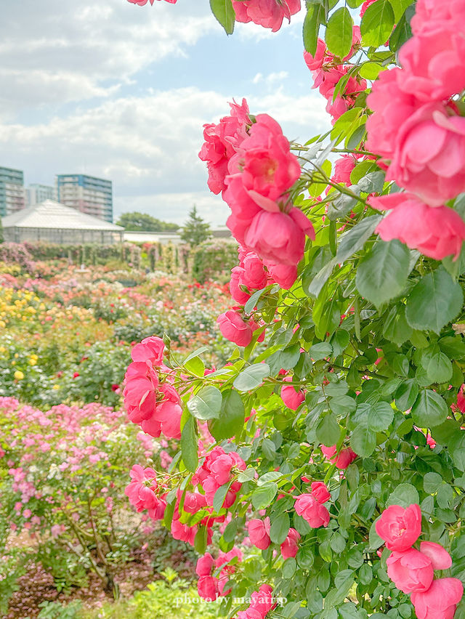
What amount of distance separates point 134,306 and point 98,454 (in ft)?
14.3

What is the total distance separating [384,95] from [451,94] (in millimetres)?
32

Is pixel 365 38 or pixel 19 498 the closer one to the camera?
pixel 365 38

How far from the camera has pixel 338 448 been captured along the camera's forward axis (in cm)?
76

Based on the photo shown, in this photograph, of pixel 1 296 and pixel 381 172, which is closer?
pixel 381 172

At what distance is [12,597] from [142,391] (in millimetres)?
2760

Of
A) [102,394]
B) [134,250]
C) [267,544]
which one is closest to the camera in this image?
[267,544]

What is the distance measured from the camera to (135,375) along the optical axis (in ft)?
1.96

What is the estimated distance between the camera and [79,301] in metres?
7.89

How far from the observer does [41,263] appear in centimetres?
1390

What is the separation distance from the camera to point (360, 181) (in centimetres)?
56

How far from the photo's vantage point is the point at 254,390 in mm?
758

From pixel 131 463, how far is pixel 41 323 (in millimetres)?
4043

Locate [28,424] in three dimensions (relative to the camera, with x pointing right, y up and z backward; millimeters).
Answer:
(-1186, -670, -2818)

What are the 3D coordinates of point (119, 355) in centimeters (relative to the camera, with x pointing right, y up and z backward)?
(-106, -43, -453)

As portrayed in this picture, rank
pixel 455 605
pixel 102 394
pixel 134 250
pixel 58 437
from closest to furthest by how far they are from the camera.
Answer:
1. pixel 455 605
2. pixel 58 437
3. pixel 102 394
4. pixel 134 250

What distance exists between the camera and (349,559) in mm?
803

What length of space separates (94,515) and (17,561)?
0.45 m

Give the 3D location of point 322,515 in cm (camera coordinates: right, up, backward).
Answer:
(15, -33, -79)

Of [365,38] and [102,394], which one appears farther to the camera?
[102,394]

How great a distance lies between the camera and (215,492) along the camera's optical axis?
0.83 metres

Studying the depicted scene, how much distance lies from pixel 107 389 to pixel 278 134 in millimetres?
4189

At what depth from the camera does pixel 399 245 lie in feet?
1.09
